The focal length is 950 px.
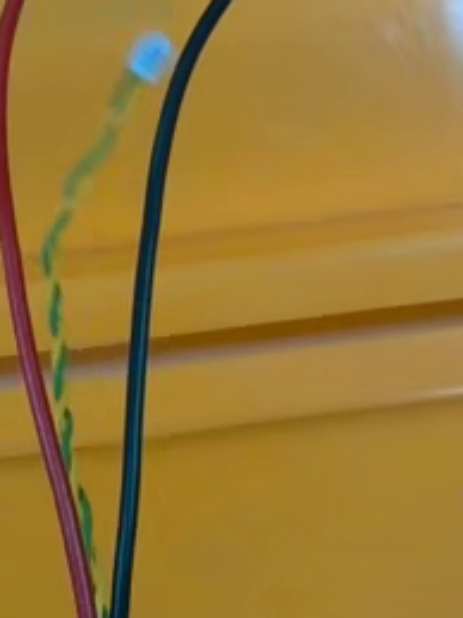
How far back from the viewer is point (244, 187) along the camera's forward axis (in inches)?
10.36

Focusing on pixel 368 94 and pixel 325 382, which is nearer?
pixel 325 382

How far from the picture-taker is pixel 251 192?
26.4cm

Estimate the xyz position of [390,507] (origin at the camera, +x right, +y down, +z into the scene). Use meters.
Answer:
(0.045, 0.057, 0.274)

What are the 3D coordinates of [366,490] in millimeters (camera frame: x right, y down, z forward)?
(38, 52, 273)

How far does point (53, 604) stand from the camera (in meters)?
0.264

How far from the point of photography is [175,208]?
0.262m

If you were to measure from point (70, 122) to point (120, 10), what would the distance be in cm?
3.2

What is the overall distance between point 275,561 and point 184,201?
0.106m

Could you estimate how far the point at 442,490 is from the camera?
0.275m

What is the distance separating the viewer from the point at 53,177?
25.7 cm

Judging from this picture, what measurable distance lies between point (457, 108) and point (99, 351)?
5.01 inches

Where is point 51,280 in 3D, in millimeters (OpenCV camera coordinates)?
(-38, -6, 197)

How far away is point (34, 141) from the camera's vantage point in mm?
256

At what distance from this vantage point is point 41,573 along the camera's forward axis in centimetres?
26.3

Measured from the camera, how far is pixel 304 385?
0.207m

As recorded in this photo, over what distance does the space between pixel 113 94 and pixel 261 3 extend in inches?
1.81

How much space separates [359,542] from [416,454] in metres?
0.030

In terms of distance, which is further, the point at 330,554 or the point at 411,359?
the point at 330,554

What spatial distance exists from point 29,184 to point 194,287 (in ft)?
0.262

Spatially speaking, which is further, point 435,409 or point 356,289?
point 435,409
